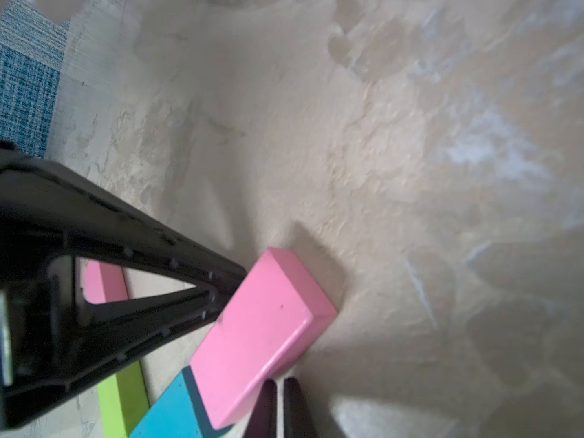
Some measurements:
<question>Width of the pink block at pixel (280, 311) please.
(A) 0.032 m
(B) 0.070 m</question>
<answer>A</answer>
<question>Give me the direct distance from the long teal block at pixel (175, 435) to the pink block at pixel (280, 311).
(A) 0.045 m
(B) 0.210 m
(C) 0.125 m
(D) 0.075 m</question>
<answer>D</answer>
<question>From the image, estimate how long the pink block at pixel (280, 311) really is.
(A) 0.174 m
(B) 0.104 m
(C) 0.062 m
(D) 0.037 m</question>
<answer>C</answer>
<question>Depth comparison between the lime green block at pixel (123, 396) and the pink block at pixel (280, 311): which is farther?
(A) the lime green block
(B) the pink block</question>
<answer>A</answer>
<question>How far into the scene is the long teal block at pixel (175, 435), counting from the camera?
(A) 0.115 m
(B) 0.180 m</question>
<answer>A</answer>
